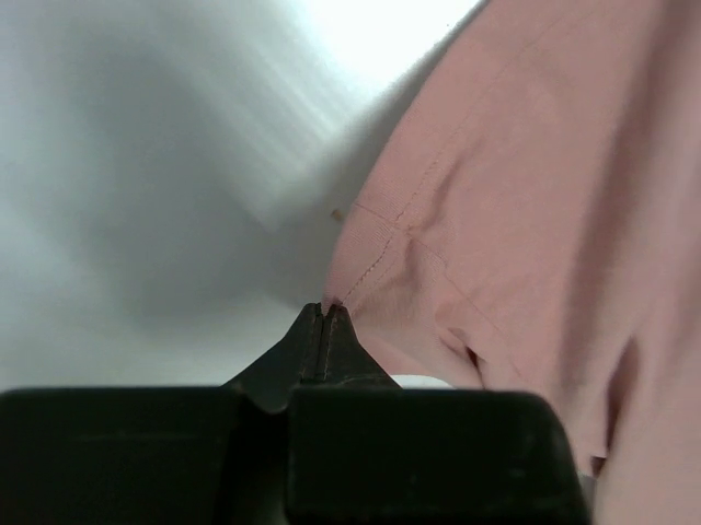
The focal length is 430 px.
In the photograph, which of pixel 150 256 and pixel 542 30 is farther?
pixel 150 256

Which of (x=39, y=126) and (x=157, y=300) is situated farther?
(x=157, y=300)

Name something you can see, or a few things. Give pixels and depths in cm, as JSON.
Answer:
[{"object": "pink cloth", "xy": [526, 197], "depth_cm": 16.0}]

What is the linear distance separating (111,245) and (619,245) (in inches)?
7.62

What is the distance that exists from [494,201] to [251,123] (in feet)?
0.298

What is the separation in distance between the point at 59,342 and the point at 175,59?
0.122 metres

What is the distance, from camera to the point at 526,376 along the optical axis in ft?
0.666

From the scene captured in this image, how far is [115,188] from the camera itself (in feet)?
0.465

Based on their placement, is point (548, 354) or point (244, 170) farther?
point (548, 354)

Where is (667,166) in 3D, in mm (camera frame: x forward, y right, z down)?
(151, 116, -36)

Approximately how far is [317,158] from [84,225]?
3.28 inches

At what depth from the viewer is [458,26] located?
0.131 m

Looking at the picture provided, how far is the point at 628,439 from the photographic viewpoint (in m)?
0.227

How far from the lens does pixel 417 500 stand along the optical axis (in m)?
0.030

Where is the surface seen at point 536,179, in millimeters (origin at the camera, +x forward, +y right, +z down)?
(157, 71, -32)

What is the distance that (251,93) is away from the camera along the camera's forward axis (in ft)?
0.434

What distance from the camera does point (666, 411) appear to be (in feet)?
0.726

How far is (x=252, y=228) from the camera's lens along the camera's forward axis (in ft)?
0.516
